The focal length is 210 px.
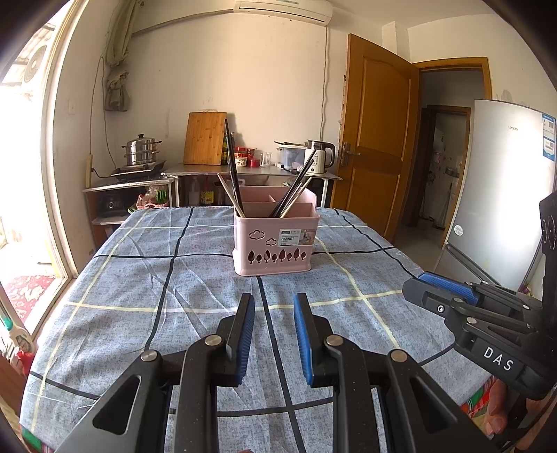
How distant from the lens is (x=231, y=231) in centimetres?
52.3

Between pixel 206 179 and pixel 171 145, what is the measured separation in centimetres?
45.0

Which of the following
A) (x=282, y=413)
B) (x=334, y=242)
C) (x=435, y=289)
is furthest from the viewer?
(x=334, y=242)

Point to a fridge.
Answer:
(501, 188)

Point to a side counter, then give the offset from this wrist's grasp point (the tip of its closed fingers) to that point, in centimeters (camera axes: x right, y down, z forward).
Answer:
[251,171], offset (-16.9, -52.6, 125.9)

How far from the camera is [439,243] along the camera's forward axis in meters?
2.509

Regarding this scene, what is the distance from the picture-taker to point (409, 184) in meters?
1.676

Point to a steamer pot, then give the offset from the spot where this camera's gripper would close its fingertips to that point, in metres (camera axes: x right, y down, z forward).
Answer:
[141,150], offset (-0.921, -0.674, 1.021)

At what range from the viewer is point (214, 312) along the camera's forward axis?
0.289 metres

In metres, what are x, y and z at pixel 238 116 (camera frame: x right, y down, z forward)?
(-0.300, -1.023, 1.482)

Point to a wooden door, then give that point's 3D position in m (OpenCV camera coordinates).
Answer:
(376, 139), at (0.796, -0.823, 1.419)

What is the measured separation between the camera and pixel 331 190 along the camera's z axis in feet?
5.228

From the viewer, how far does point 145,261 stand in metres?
0.373

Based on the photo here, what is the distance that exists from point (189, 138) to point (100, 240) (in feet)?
3.500

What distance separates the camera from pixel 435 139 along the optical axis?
241.0cm

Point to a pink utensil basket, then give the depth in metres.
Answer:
(275, 244), 0.371 metres

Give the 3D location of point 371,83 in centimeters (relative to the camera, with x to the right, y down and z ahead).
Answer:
(73.3, -123.5, 118.2)

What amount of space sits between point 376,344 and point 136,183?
1413 mm

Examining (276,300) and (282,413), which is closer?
(282,413)

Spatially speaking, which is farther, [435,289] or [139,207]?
[139,207]

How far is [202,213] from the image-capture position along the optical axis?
61.7 centimetres

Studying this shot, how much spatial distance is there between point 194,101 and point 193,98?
3.4 centimetres

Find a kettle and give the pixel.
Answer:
[319,157]
